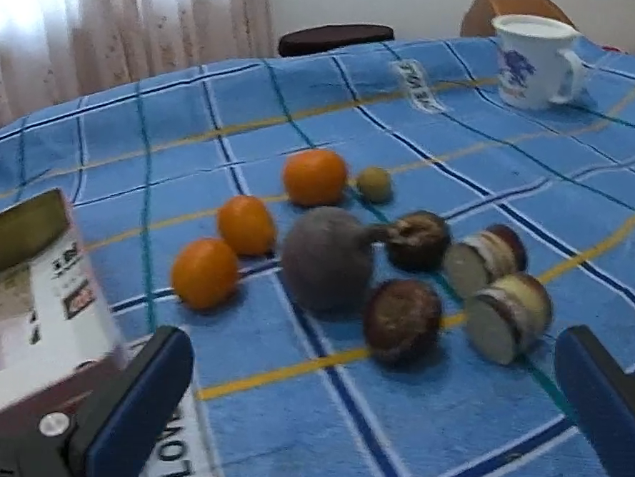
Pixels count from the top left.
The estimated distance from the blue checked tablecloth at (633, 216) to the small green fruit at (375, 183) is 18 centimetres.
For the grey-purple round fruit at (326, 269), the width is 5 centimetres.
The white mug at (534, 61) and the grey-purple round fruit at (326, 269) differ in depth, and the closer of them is the grey-purple round fruit.
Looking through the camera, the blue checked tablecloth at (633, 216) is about 26 centimetres away.
